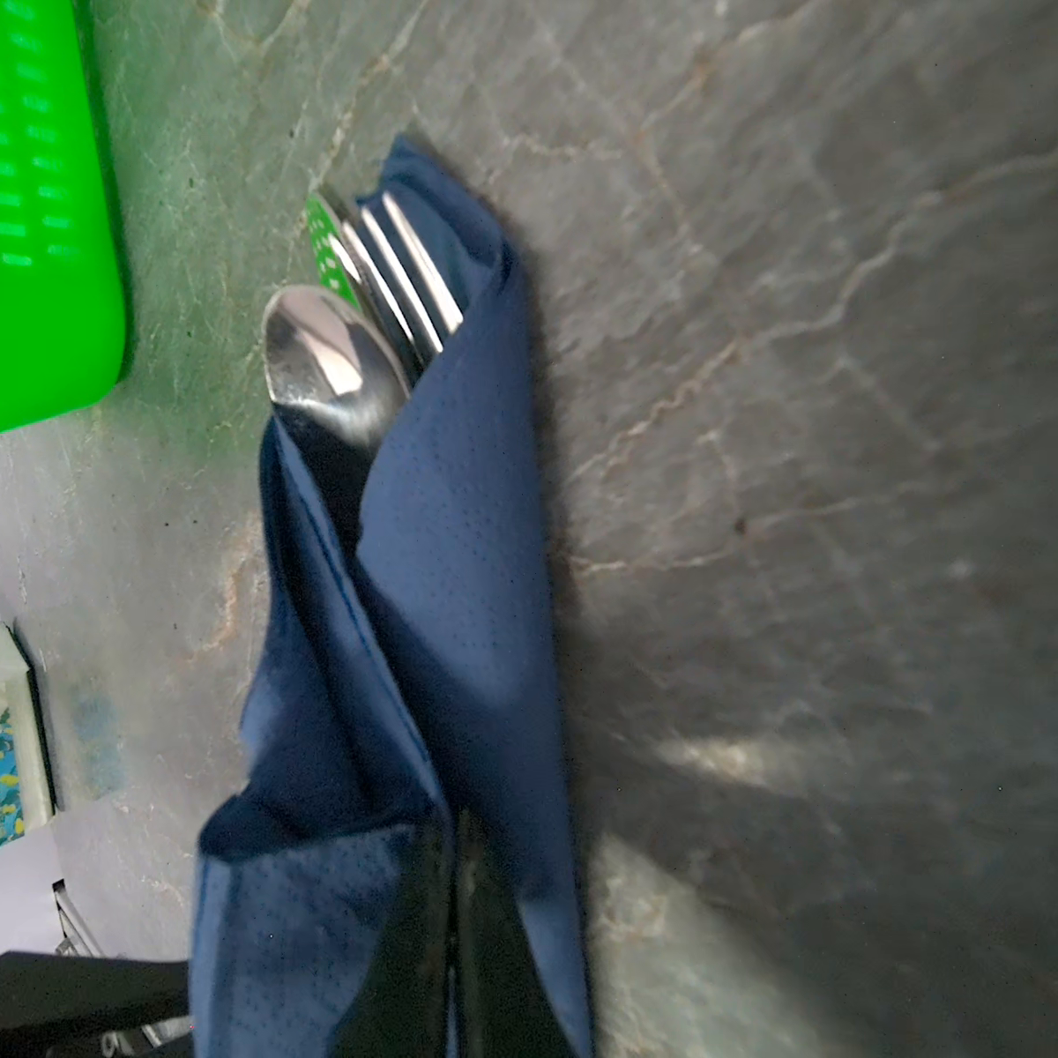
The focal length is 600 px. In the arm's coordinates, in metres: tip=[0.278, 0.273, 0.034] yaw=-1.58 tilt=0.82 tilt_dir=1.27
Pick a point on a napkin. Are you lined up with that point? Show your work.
Napkin: at (446, 568)
Spot straight below the gripper: (444, 848)
Gap right in the image ≈ -0.005 m
Gap up in the image ≈ 0.042 m
Image right, in the arm's axes = (cos(yaw), sin(yaw)) = (cos(-1.58), sin(-1.58)) = (-0.009, -1.000)
Image up, in the arm's axes = (-sin(yaw), cos(yaw)) = (1.000, -0.009)
Move = gap right · image right + gap up · image up = -0.005 · (-0.009, -1.000) + 0.042 · (1.000, -0.009) = (0.042, 0.005) m
New position = tip + move = (0.278, 0.273) + (0.042, 0.005) = (0.320, 0.278) m
Length of the move = √(0.042² + 0.005²) = 0.042 m
Lined up (within 0.02 m)? 0.042 ≥ 0.02, so no
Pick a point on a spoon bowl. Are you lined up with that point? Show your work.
Spoon bowl: at (323, 352)
Spot straight below the gripper: (444, 848)
Gap right in the image ≈ -0.041 m
Gap up in the image ≈ 0.072 m
Image right, in the arm's axes = (cos(yaw), sin(yaw)) = (cos(-1.58), sin(-1.58)) = (-0.009, -1.000)
Image up, in the arm's axes = (-sin(yaw), cos(yaw)) = (1.000, -0.009)
Move = gap right · image right + gap up · image up = -0.041 · (-0.009, -1.000) + 0.072 · (1.000, -0.009) = (0.072, 0.040) m
New position = tip + move = (0.278, 0.273) + (0.072, 0.040) = (0.350, 0.313) m
Length of the move = √(0.072² + 0.040²) = 0.082 m
Lined up (within 0.02 m)? 0.082 ≥ 0.02, so no
